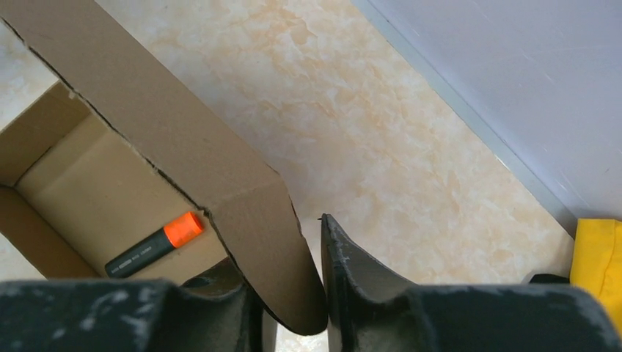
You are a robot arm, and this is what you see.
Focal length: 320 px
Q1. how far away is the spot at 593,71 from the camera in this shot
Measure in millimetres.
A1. 263

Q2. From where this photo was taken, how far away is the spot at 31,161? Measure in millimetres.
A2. 351

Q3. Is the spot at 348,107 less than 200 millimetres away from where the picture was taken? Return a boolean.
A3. False

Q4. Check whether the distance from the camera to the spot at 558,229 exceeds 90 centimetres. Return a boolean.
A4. False

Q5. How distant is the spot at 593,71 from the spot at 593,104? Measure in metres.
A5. 0.034

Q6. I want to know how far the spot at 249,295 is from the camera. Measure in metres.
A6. 0.070

